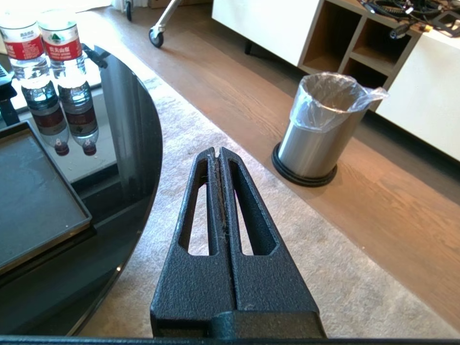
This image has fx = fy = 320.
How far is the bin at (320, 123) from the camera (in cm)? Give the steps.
True size: about 36.9 cm
Endpoints: (285, 177), (351, 77)
Size in the image = sqrt((351 - 285)^2 + (177 - 77)^2) = 120 px
Depth = focal length * true size / size in the image = 320 * 36.9 / 120 = 98.4 cm
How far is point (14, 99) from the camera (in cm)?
59.3
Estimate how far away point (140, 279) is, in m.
0.82
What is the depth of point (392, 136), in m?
1.26
